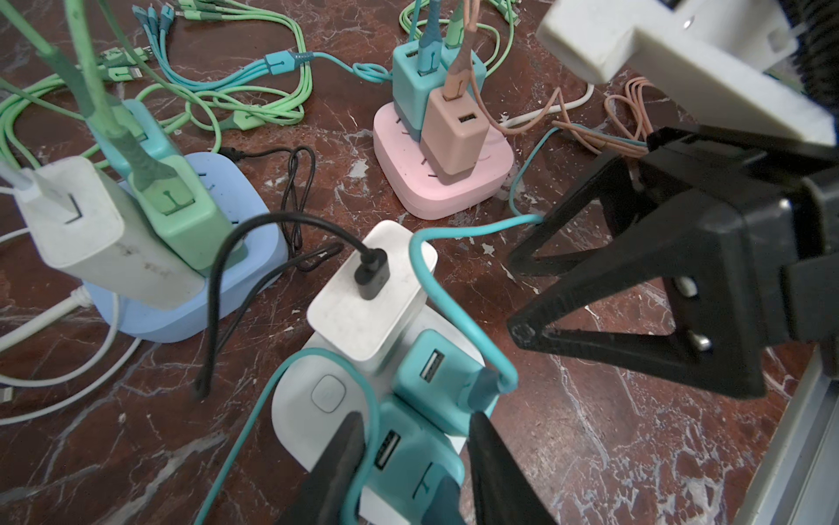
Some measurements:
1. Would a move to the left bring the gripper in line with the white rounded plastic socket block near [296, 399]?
yes
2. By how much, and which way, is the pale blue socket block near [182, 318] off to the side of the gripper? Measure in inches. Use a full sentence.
Taken left-right from the claw, the pale blue socket block near [182, 318] is located 5.0 inches left.
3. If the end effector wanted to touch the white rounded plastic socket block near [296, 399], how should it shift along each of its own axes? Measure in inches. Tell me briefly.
Go 2.4 inches left, 1.4 inches down and 1.7 inches forward.
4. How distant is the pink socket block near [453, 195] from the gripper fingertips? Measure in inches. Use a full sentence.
The pink socket block near [453, 195] is located 6.2 inches from the end effector's fingertips.
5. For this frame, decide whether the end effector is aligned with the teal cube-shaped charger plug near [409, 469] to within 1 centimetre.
no
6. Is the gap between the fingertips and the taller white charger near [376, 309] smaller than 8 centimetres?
yes
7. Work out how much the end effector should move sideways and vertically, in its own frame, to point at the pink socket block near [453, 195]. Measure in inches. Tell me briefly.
You'd move 1.1 inches right and 1.2 inches up.
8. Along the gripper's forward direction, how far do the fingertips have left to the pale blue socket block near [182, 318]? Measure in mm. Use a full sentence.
The approach depth from the fingertips to the pale blue socket block near [182, 318] is about 70 millimetres.
